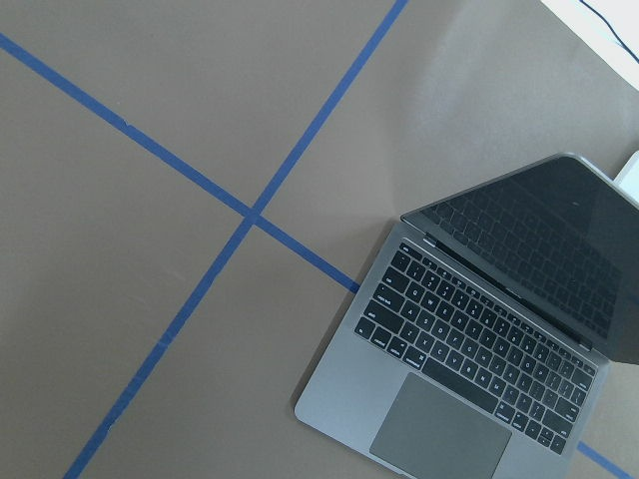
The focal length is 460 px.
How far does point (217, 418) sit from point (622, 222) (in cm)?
35.2

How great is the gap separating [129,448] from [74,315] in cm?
12.2

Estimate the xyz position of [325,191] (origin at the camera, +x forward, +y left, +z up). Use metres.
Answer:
(0.450, -0.006, 0.049)

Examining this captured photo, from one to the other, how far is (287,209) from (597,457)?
1.463 ft

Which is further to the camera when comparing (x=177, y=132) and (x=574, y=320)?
(x=574, y=320)

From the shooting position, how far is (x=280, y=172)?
440 millimetres

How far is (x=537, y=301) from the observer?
1.556 feet

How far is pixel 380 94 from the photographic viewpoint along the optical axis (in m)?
0.470

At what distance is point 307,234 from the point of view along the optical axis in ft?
1.456

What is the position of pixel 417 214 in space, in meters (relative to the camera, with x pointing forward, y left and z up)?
(0.435, -0.092, 0.026)

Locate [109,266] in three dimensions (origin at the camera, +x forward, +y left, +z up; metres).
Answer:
(0.397, 0.180, -0.022)

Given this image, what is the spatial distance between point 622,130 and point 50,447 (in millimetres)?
678

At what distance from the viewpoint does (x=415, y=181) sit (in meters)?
0.476

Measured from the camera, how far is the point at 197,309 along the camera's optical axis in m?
0.414

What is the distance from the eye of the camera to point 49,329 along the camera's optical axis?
15.08 inches

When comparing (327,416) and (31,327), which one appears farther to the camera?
(327,416)

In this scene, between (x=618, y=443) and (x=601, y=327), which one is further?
(x=618, y=443)

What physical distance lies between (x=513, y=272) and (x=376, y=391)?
0.568 ft

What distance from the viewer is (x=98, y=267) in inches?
15.55

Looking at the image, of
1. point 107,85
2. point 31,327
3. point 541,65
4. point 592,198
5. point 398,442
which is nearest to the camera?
point 592,198

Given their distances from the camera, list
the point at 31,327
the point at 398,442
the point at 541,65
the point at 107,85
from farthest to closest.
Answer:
the point at 541,65 > the point at 398,442 > the point at 107,85 > the point at 31,327

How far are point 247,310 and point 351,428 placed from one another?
0.150 meters

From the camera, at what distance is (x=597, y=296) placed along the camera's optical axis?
1.304 feet
